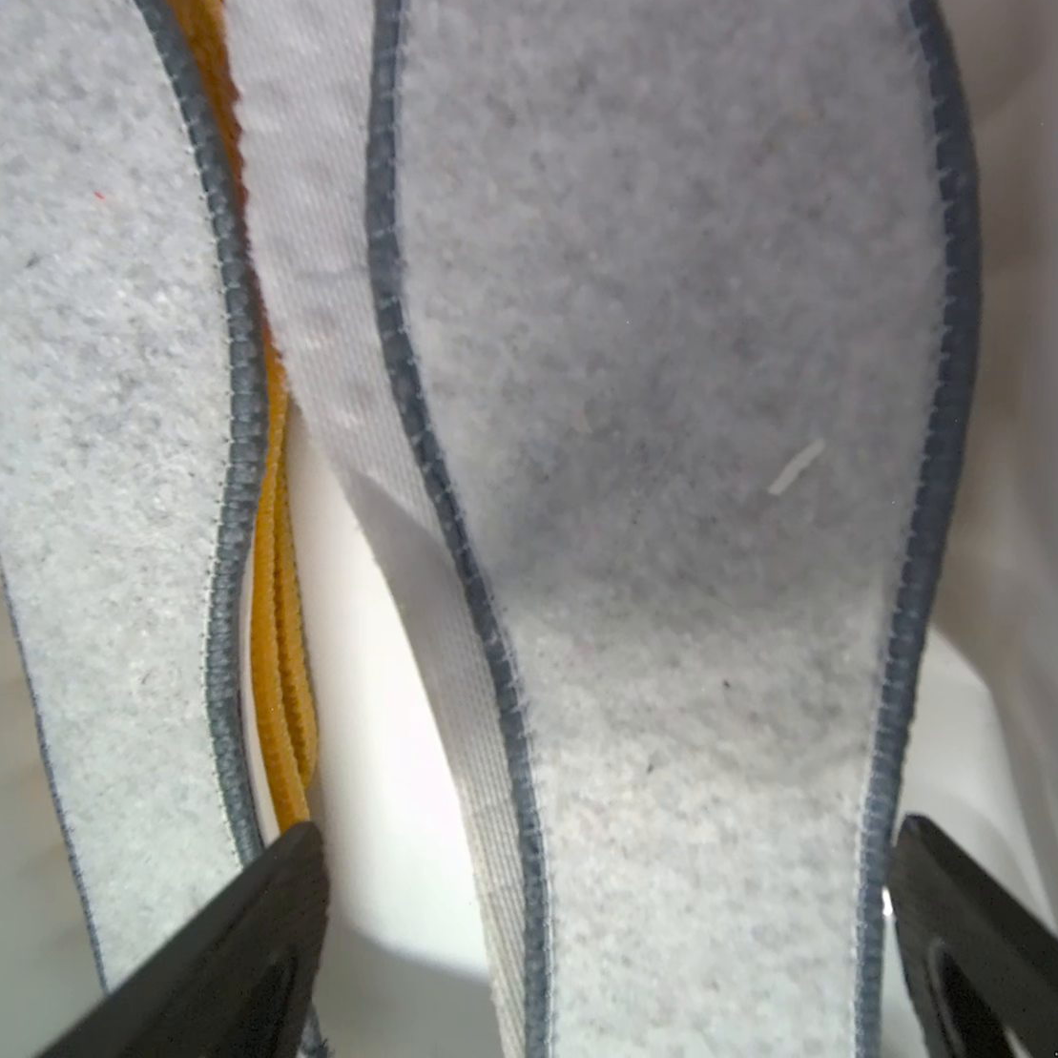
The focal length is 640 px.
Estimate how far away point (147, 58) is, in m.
0.113
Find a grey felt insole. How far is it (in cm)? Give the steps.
Pixel: (674, 165)
Opposite edges: (425, 485), (953, 485)
Size in the image = 953 - 425 = 528 px
Real size ≈ 7.5 cm
Depth = focal length · real size / size in the image = 640 · 7.5 / 528 = 9.1 cm
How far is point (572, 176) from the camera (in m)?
0.087
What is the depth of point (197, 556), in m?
0.131
